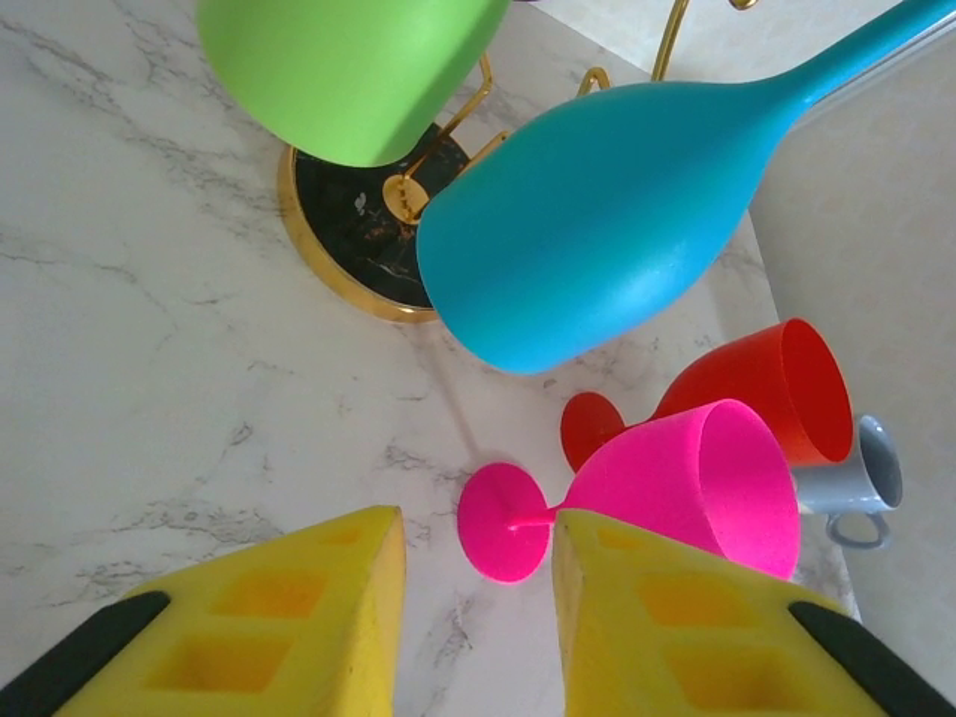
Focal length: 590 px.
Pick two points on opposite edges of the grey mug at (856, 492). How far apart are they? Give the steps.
Actual size ≈ 9.0 cm
Opposite edges: (827, 518), (897, 457)
Apparent size = √((897 - 827)² + (518 - 457)²) = 93 px
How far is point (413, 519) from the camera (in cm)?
33.7
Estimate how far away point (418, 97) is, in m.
0.179
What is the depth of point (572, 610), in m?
0.079
